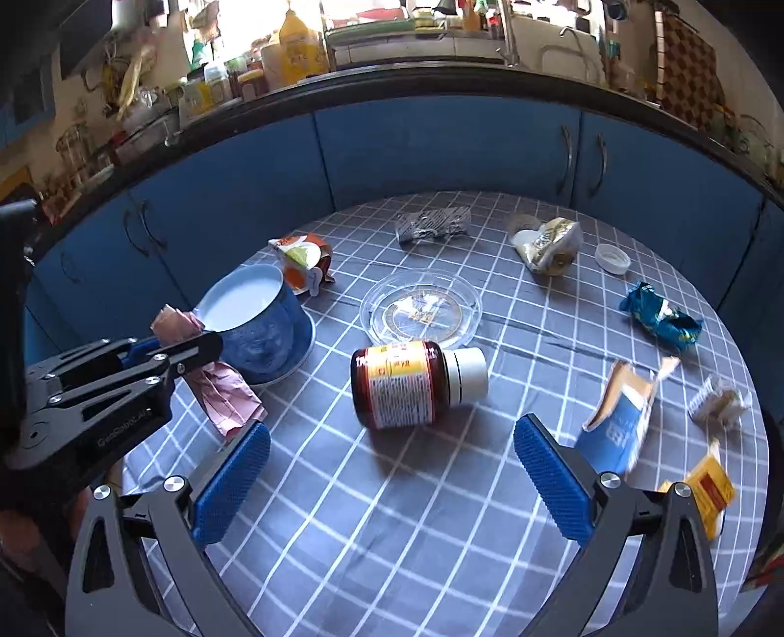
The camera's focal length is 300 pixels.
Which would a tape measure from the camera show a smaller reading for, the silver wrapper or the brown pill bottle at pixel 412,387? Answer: The brown pill bottle
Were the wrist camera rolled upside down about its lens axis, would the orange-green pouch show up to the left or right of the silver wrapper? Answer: Right
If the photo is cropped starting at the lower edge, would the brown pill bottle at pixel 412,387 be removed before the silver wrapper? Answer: Yes
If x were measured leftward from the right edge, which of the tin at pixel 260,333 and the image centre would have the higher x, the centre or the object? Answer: The object
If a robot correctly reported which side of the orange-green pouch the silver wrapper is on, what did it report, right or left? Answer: Right
